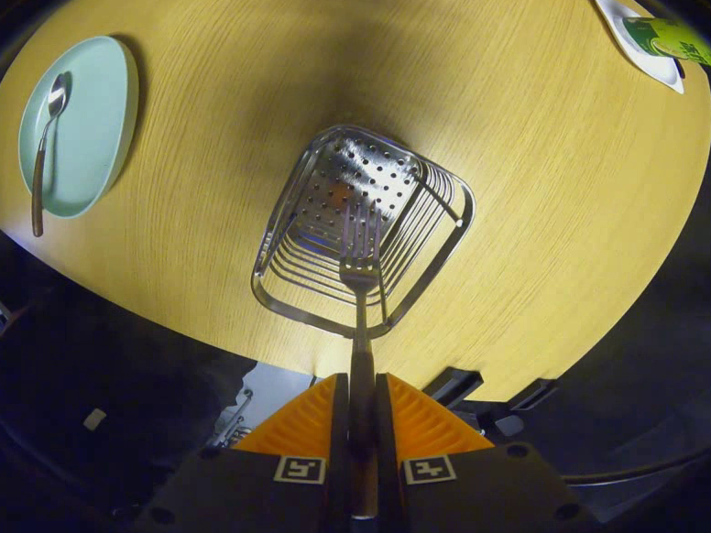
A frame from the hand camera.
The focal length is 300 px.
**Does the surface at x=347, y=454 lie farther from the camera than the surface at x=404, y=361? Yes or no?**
No

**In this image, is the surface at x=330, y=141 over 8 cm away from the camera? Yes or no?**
Yes

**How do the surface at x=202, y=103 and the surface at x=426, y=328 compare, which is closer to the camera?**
The surface at x=202, y=103

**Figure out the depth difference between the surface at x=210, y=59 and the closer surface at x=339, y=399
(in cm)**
Around 3.3 cm

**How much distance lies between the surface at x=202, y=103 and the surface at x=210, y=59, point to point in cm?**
Around 4.1 cm

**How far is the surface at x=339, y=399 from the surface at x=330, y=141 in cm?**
Around 17.5 cm

